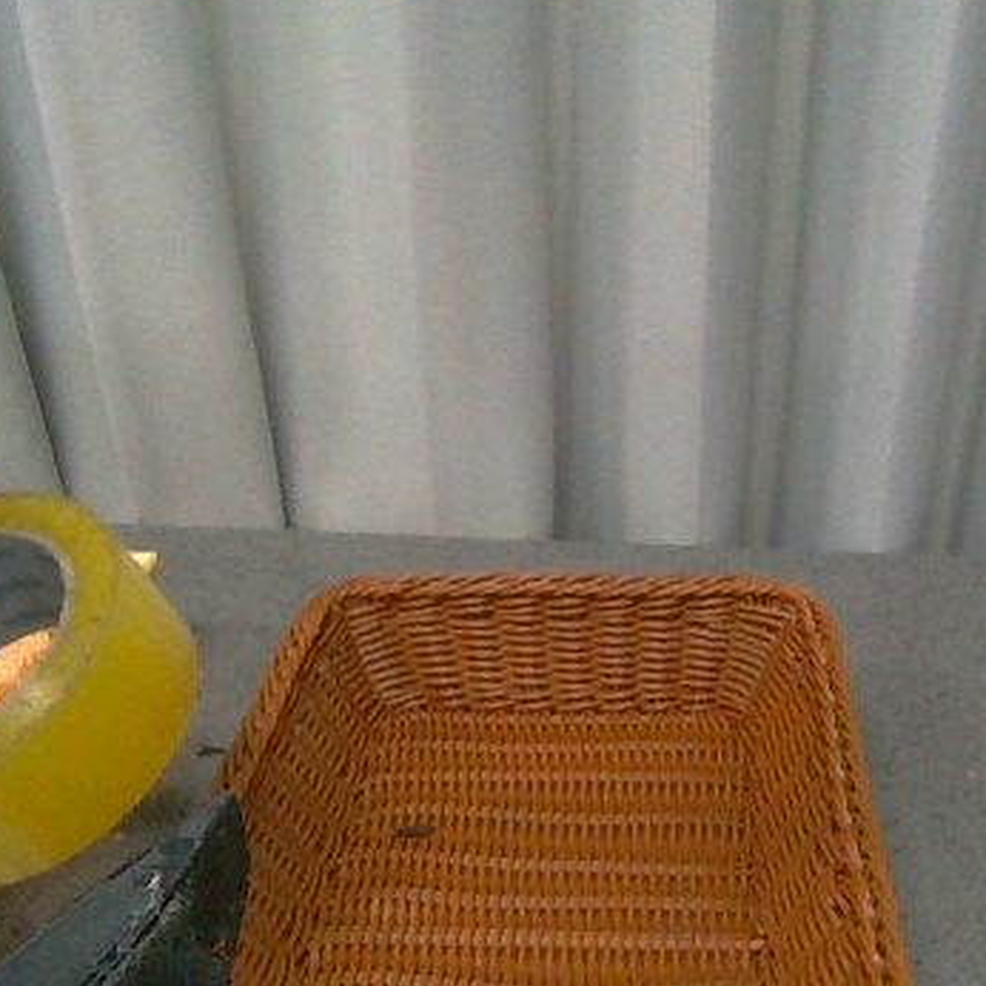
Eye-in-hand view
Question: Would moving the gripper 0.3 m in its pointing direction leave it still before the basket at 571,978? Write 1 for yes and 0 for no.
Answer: 0

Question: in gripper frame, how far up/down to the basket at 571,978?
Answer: 0.261 m down.

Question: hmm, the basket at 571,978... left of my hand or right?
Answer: Left.

